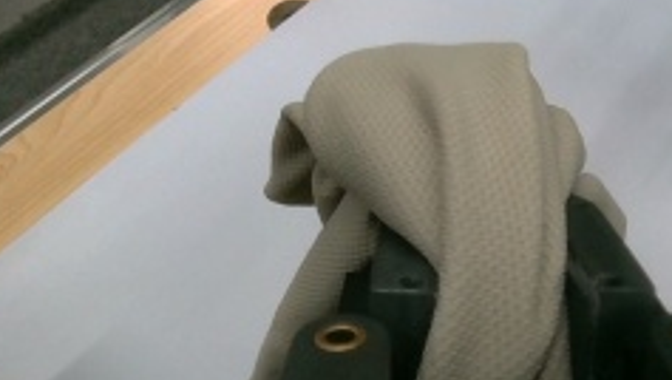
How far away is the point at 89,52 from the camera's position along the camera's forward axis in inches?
55.07

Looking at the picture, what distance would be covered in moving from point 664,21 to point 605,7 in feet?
0.179

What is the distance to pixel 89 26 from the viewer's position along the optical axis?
1.433 m

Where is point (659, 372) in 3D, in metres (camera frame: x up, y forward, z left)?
(-0.021, 0.064, -0.036)

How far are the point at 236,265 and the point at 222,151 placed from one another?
0.097 m

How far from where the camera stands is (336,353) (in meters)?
0.070

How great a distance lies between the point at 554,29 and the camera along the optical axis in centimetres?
52.7

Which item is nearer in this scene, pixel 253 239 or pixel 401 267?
pixel 401 267

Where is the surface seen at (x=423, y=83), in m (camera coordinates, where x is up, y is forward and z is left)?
(0.016, 0.093, -0.014)

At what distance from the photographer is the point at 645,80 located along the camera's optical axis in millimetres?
490

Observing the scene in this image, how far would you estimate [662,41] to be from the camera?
1.675ft

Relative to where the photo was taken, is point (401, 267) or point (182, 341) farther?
point (182, 341)

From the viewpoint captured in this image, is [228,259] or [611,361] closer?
[611,361]

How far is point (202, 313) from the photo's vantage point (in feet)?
1.394

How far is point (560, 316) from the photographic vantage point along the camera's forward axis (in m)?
0.080

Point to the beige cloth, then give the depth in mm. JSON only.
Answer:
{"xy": [460, 216], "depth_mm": 80}

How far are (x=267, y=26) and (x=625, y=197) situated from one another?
1.137ft

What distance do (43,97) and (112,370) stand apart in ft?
3.475
